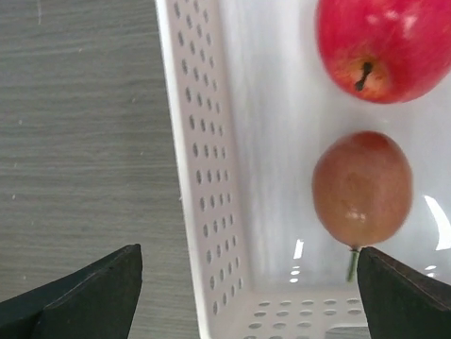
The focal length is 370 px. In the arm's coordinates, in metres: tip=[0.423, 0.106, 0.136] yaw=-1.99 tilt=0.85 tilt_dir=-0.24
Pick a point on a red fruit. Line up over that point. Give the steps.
Red fruit: pixel (392, 35)
Spot straight below the gripper: (284, 227)
Gap right in the picture ~ 0.060 m
Gap up in the picture ~ 0.098 m
Picture right, in the arm's axes = (cos(yaw), sin(yaw)) = (cos(-1.99), sin(-1.99)) = (-0.407, -0.913)
Picture up, in the arm's axes = (-sin(yaw), cos(yaw)) = (0.913, -0.407)
Move = gap right * picture right + gap up * picture up = 0.060 * (-0.407, -0.913) + 0.098 * (0.913, -0.407) = (0.065, -0.095) m
New position = tip + move = (0.423, 0.106) + (0.065, -0.095) = (0.488, 0.011) m
Distance to move = sqrt(0.065**2 + (-0.095)**2) = 0.115 m
Lined up before moving (within 0.02 m)? 0.115 >= 0.02, so no
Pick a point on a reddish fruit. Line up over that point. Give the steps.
Reddish fruit: pixel (362, 177)
Spot straight below the gripper: (284, 227)
Gap right in the picture ~ 0.049 m
Gap up in the picture ~ 0.033 m
Picture right, in the arm's axes = (cos(yaw), sin(yaw)) = (cos(-1.99), sin(-1.99)) = (-0.407, -0.913)
Picture up, in the arm's axes = (-sin(yaw), cos(yaw)) = (0.913, -0.407)
Move = gap right * picture right + gap up * picture up = 0.049 * (-0.407, -0.913) + 0.033 * (0.913, -0.407) = (0.010, -0.058) m
New position = tip + move = (0.423, 0.106) + (0.010, -0.058) = (0.433, 0.048) m
Distance to move = sqrt(0.010**2 + (-0.058)**2) = 0.059 m
Lined up before moving (within 0.02 m)? 0.059 >= 0.02, so no
